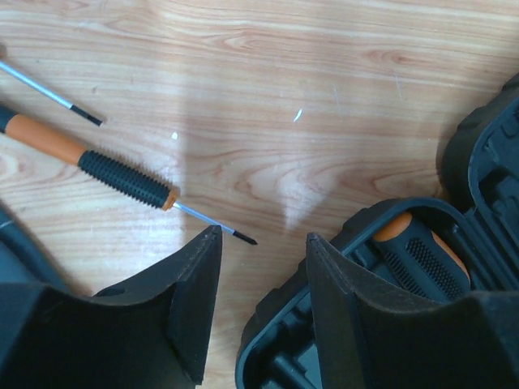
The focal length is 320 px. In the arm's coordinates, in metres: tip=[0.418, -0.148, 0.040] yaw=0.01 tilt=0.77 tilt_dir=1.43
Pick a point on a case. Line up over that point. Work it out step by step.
Case: pixel (478, 226)
Spot straight below the gripper: (257, 226)
Offset right in the picture: about 0.110 m
Offset up in the picture: about 0.005 m
Picture right, in the arm's axes = (cos(yaw), sin(yaw)) = (cos(0.01), sin(0.01)) = (1.000, 0.010)
Picture up, in the arm's axes = (-sin(yaw), cos(yaw)) = (-0.010, 1.000)
Move = offset right * picture right + offset up * picture up = 0.110 * (1.000, 0.010) + 0.005 * (-0.010, 1.000) = (0.110, 0.006) m
New position = tip + move = (0.418, -0.148) + (0.110, 0.006) = (0.528, -0.142) m
Distance to move = sqrt(0.110^2 + 0.006^2) = 0.110 m
Lined up before moving (within 0.02 m)? 0.110 >= 0.02, so no
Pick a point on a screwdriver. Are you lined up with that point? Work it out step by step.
Screwdriver: pixel (17, 126)
Spot straight below the gripper: (257, 226)
Offset right in the picture: about -0.110 m
Offset up in the picture: about 0.049 m
Picture right, in the arm's axes = (cos(yaw), sin(yaw)) = (cos(0.01), sin(0.01)) = (1.000, 0.010)
Picture up, in the arm's axes = (-sin(yaw), cos(yaw)) = (-0.010, 1.000)
Move = offset right * picture right + offset up * picture up = -0.110 * (1.000, 0.010) + 0.049 * (-0.010, 1.000) = (-0.110, 0.048) m
New position = tip + move = (0.418, -0.148) + (-0.110, 0.048) = (0.308, -0.100) m
Distance to move = sqrt((-0.110)^2 + 0.048^2) = 0.120 m
Lined up (within 0.02 m)? 0.120 >= 0.02, so no
